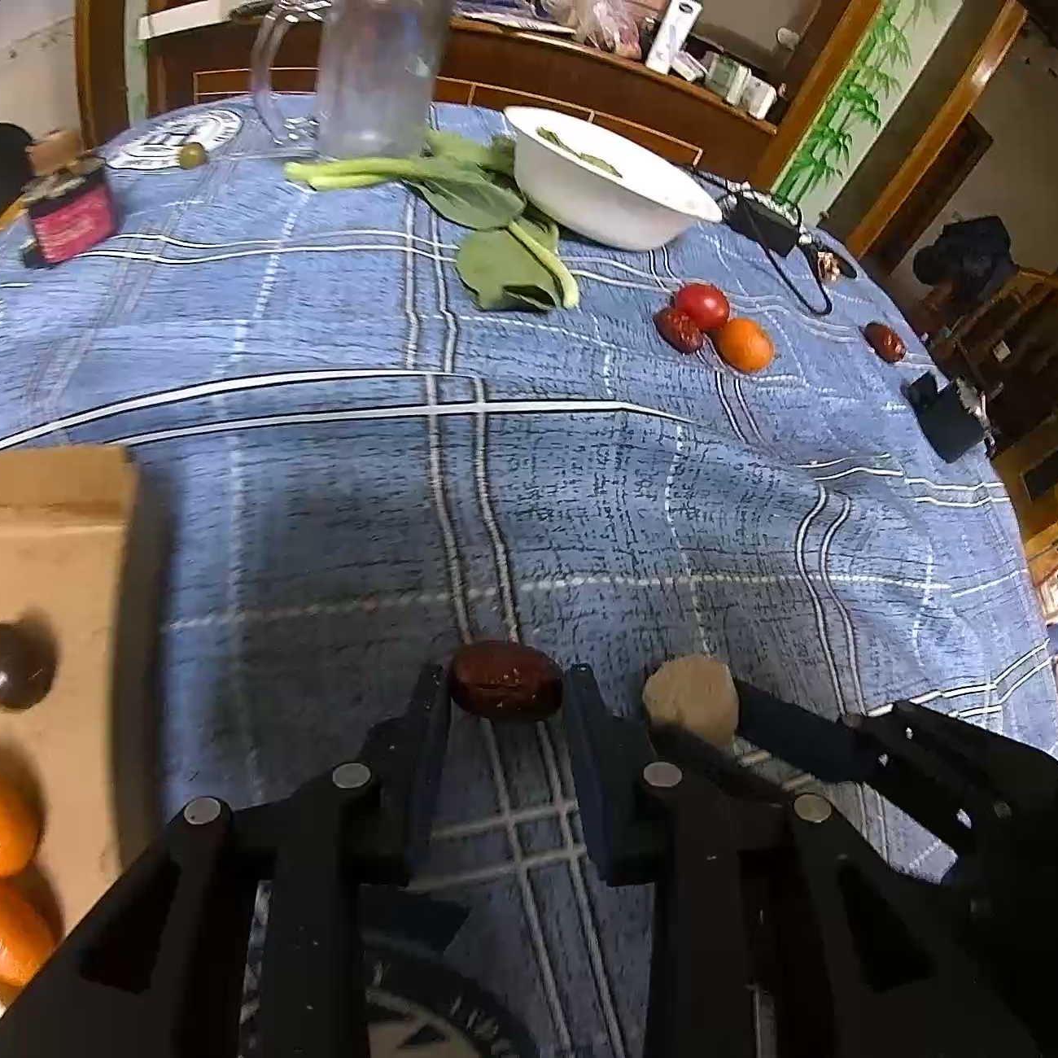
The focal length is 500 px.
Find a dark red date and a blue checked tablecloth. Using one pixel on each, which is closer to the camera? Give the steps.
Dark red date: at (506, 679), depth ≈ 11.5 cm
Blue checked tablecloth: at (345, 487), depth ≈ 15.9 cm
Depths: 11.5 < 15.9
Closer to the camera: dark red date
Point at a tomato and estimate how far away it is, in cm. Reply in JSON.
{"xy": [702, 305], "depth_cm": 23.8}
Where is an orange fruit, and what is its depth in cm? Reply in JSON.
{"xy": [744, 344], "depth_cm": 23.5}
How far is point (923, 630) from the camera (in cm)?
19.9
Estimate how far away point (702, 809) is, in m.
0.07
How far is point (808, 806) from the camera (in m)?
0.06
